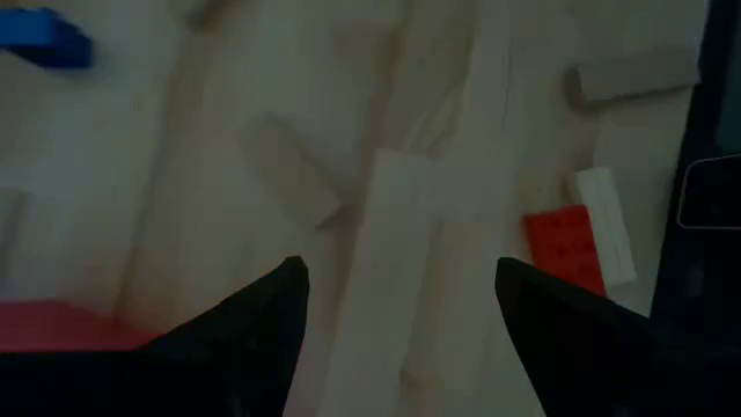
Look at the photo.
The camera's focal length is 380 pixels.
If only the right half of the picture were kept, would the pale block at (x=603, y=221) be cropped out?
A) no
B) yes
A)
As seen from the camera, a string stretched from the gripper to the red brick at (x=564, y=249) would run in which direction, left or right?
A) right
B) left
A)
